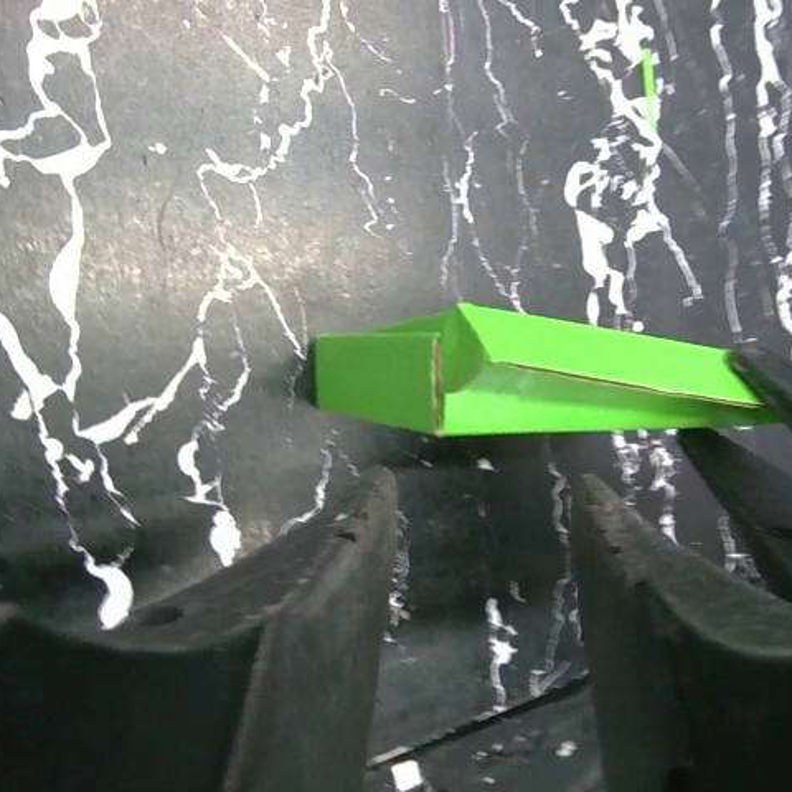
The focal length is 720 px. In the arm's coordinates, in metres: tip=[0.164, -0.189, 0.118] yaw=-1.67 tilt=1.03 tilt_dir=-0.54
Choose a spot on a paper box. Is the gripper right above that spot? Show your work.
Paper box: at (472, 370)
Going straight down, the gripper lands at: (301, 460)
Error right in the picture ≈ 0.009 m
Error up in the picture ≈ 0.025 m
Picture right, in the arm's axes = (cos(yaw), sin(yaw)) = (cos(-1.67), sin(-1.67)) = (-0.099, -0.995)
Picture up, in the arm's axes = (-sin(yaw), cos(yaw)) = (0.995, -0.099)
Move = error right × picture right + error up × picture up = 0.009 × (-0.099, -0.995) + 0.025 × (0.995, -0.099) = (0.024, -0.011) m
New position = tip + move = (0.164, -0.189) + (0.024, -0.011) = (0.188, -0.200) m
Distance to move = √(0.024² + (-0.011)²) = 0.026 m
Lined up (within 0.02 m)? 0.026 ≥ 0.02, so no
